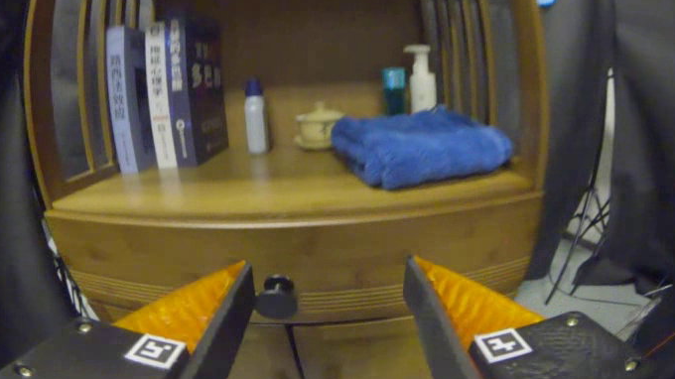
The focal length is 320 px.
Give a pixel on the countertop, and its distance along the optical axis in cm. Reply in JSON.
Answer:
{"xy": [244, 189], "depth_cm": 34.3}

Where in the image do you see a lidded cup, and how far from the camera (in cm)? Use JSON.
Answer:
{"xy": [318, 125], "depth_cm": 48.2}

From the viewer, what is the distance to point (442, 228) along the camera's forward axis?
11.10 inches

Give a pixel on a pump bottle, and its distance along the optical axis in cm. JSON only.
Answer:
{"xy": [422, 78], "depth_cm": 49.5}

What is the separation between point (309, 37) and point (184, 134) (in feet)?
1.008

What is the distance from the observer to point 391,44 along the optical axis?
1.807 feet

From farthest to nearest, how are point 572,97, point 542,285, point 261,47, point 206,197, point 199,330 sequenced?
point 542,285 → point 572,97 → point 261,47 → point 206,197 → point 199,330

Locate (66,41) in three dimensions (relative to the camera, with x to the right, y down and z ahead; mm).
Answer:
(-587, -331, 436)

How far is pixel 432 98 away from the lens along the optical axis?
50.5 centimetres

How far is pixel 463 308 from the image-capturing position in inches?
4.15

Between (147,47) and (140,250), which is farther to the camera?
(147,47)

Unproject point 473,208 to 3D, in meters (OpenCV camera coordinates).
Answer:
(0.123, 0.023, 0.278)

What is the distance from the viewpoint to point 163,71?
0.397m

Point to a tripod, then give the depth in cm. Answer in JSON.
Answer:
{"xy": [587, 219], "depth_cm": 95.5}

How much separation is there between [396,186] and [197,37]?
400 millimetres

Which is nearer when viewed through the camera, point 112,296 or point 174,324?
point 174,324

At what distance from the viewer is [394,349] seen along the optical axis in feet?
1.119

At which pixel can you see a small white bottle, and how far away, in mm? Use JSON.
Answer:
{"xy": [255, 116], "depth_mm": 487}

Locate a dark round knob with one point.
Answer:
(277,296)

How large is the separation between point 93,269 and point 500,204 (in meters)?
0.435

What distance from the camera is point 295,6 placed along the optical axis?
0.510 m

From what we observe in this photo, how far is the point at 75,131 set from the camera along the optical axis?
20.20 inches

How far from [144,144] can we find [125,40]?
187 mm
